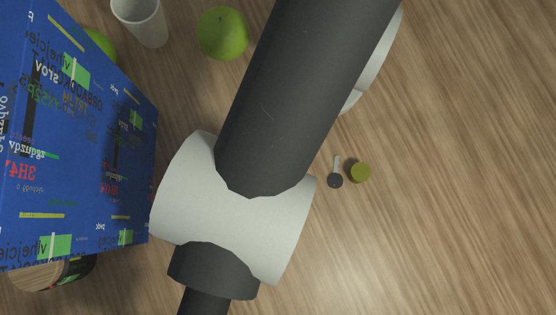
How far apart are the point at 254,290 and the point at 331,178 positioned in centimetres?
27.4

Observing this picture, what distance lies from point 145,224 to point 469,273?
47.9 cm

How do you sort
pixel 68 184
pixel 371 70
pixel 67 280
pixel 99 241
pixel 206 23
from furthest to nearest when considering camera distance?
pixel 206 23 > pixel 67 280 > pixel 371 70 > pixel 99 241 > pixel 68 184

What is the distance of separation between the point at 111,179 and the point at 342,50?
283mm

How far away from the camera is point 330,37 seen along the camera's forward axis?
8.64 inches

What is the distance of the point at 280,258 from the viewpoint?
26.5 centimetres

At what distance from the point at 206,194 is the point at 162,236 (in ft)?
0.188

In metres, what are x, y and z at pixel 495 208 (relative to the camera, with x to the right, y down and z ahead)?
(0.336, 0.079, 0.537)

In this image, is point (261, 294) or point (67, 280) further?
point (261, 294)

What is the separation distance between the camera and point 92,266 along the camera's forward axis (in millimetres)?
480

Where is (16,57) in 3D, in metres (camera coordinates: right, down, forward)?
(-0.175, -0.067, 0.233)

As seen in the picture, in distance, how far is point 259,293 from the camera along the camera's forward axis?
19.60 inches

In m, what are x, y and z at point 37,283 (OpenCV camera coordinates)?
(-0.273, 0.144, 0.394)

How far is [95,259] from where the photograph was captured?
1.591 ft

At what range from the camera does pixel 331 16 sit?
216mm

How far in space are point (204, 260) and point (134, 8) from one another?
423 millimetres

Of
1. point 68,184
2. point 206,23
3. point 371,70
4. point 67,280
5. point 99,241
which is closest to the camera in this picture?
point 68,184

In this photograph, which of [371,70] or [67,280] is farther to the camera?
[67,280]

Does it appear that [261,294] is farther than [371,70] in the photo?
Yes

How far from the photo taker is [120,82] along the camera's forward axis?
39.4 cm

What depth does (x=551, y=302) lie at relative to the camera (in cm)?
51.6

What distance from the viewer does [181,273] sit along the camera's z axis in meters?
0.271

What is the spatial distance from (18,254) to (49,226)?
36 mm
